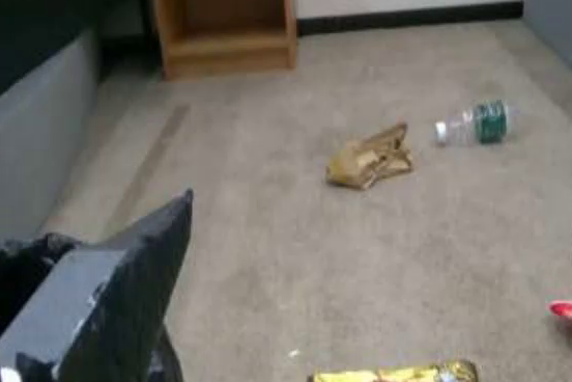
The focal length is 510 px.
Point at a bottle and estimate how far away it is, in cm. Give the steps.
Location: (486, 124)
Endpoints: (435, 132), (510, 120)
Size in the image = √((510 - 435)² + (132 - 120)²) = 76 px
Actual size ≈ 15.9 cm
Distance = focal length · actual size / size in the image = 510 · 15.9 / 76 = 106.7 cm
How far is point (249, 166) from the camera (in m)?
1.09
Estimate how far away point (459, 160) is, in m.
1.06
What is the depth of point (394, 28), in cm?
184.1
